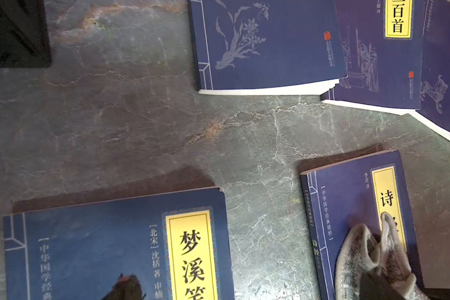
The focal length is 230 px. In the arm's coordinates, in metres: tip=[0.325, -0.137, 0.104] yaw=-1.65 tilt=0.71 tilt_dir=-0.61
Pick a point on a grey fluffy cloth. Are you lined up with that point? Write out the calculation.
Grey fluffy cloth: pixel (364, 255)
Spot straight below the gripper: (211, 246)
Gap right in the image ≈ 0.148 m
Gap up in the image ≈ -0.021 m
Image right, in the arm's axes = (cos(yaw), sin(yaw)) = (cos(-1.65), sin(-1.65)) = (-0.079, -0.997)
Image up, in the arm's axes = (-sin(yaw), cos(yaw)) = (0.997, -0.079)
Move = gap right × image right + gap up × image up = 0.148 × (-0.079, -0.997) + (-0.021) × (0.997, -0.079) = (-0.033, -0.146) m
Target = tip + move = (0.325, -0.137) + (-0.033, -0.146) = (0.292, -0.283) m
Length of the move = √((-0.033)² + (-0.146)²) = 0.150 m
Lined up (within 0.02 m)? 0.150 ≥ 0.02, so no
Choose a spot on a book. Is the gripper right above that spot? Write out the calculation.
Book: pixel (156, 240)
Spot straight below the gripper: (211, 246)
Gap right in the image ≈ -0.037 m
Gap up in the image ≈ 0.005 m
Image right, in the arm's axes = (cos(yaw), sin(yaw)) = (cos(-1.65), sin(-1.65)) = (-0.079, -0.997)
Image up, in the arm's axes = (-sin(yaw), cos(yaw)) = (0.997, -0.079)
Move = gap right × image right + gap up × image up = -0.037 × (-0.079, -0.997) + 0.005 × (0.997, -0.079) = (0.008, 0.036) m
Target = tip + move = (0.325, -0.137) + (0.008, 0.036) = (0.333, -0.101) m
Length of the move = √(0.008² + 0.036²) = 0.037 m
Lined up (within 0.02 m)? 0.037 ≥ 0.02, so no
